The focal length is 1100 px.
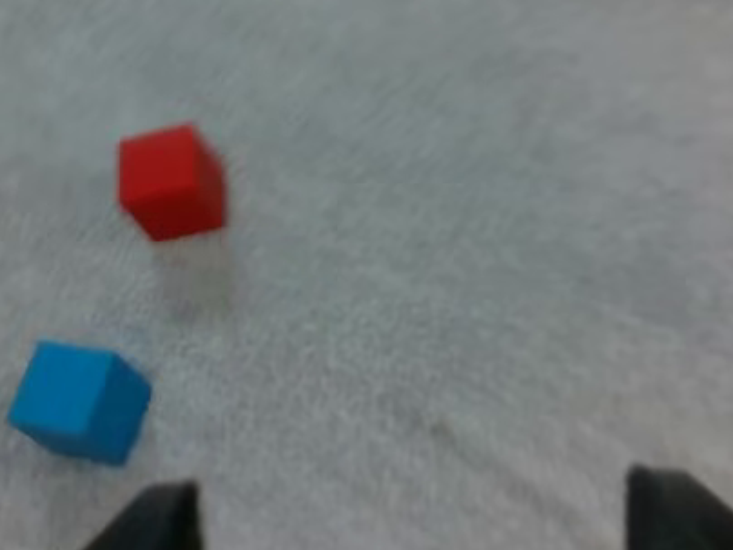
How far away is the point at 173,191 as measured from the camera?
1.475 feet

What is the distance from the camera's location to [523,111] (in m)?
0.45

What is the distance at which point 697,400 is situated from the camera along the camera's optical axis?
375 mm

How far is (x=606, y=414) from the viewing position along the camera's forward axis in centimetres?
37.9

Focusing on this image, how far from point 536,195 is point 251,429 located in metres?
0.14

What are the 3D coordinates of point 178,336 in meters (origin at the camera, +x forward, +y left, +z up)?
(0.443, 0.076, -0.025)

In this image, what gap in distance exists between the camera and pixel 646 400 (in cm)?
37.9

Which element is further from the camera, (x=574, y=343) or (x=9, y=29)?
(x=9, y=29)

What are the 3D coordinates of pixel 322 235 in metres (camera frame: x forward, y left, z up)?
(0.453, 0.018, 0.016)

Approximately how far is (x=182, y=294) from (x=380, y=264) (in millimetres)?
84

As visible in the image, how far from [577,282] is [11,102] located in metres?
0.30

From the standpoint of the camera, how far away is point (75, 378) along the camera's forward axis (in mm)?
414

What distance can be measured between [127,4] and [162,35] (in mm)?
33

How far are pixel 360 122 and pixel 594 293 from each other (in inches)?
5.37

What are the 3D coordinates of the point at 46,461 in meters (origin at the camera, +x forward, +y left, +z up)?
(0.431, 0.125, -0.073)

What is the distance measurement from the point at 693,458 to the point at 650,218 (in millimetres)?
93

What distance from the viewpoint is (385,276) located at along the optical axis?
43.2 cm

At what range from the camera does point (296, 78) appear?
504 mm

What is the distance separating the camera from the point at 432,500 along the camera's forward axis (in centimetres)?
37.6
